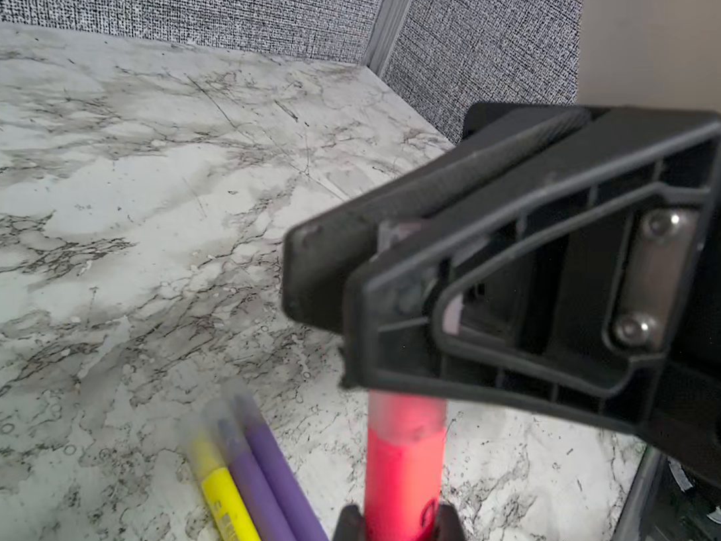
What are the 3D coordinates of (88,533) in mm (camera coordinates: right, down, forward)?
(-126, 115, 217)

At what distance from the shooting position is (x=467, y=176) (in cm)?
8.3

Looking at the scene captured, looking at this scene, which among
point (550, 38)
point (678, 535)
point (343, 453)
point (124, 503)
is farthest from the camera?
point (550, 38)

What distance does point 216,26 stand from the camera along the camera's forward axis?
2.187ft

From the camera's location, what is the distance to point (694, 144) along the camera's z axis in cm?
7.5

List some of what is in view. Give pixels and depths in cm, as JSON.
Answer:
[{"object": "red pen", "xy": [405, 461], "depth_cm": 8.1}]

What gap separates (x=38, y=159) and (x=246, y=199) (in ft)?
0.52

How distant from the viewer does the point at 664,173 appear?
0.08 metres

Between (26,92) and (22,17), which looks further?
(22,17)

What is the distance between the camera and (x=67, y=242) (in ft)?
1.07

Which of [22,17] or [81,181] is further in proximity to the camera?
[22,17]

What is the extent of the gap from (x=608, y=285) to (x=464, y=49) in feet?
2.61

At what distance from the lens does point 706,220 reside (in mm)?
80

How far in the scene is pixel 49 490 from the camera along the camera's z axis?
223 mm

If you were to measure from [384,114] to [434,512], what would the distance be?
27.32 inches

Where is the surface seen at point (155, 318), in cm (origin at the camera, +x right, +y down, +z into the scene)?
(-13.6, 3.0, 30.9)

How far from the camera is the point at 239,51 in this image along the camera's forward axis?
66.1 cm

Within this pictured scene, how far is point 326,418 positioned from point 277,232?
177 millimetres
